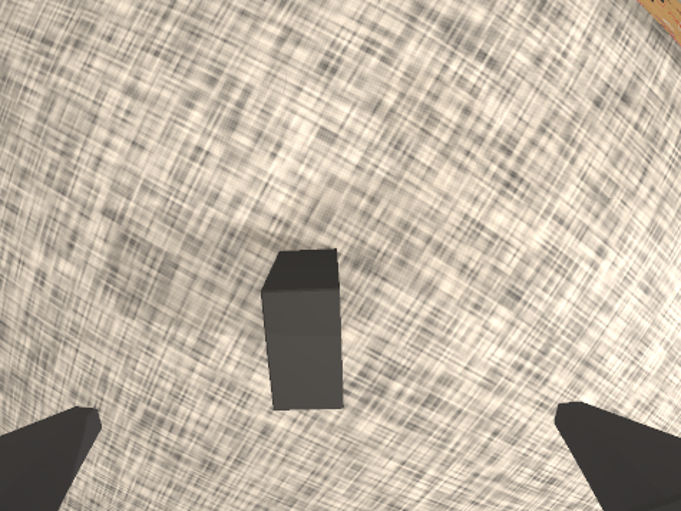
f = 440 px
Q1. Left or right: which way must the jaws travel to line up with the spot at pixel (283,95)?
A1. I'm going with left.

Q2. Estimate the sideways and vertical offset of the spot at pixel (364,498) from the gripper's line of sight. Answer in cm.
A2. About 3.0 centimeters to the right and 19.7 centimeters down.

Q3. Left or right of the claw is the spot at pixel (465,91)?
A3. Should be right.

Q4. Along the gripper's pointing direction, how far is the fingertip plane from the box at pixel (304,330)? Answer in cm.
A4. Around 9.9 centimeters to go.

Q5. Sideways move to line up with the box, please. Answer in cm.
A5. Just about 1.0 centimeters to the left.

